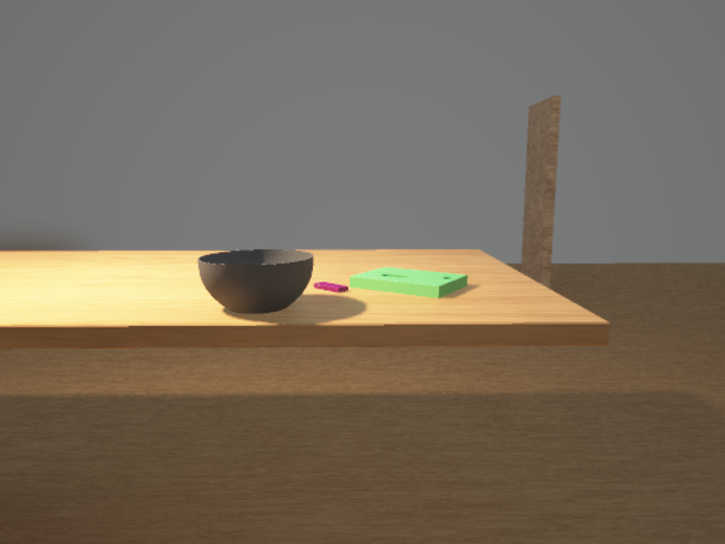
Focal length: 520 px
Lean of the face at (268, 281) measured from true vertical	12 degrees
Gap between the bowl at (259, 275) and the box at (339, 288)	0.071 m
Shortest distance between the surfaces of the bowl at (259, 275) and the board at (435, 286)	0.108 m
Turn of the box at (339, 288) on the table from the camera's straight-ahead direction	45 degrees
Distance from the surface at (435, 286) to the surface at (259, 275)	0.262 m
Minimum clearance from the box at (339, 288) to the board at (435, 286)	0.022 m
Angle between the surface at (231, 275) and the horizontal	84 degrees
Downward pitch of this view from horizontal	10 degrees
